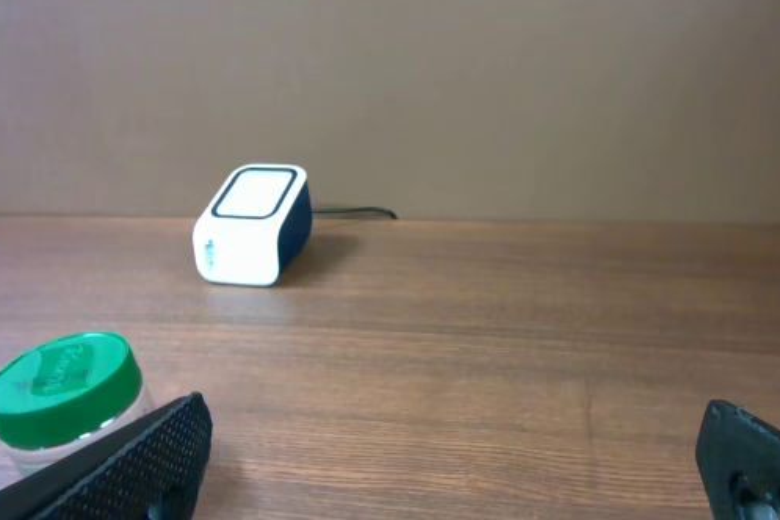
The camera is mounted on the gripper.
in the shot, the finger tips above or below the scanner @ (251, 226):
Below.
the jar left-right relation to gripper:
Left.
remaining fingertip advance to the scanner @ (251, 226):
37 cm.
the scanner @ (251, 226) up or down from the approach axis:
Down.
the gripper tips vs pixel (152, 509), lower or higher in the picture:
Higher.
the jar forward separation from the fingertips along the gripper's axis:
12 cm.
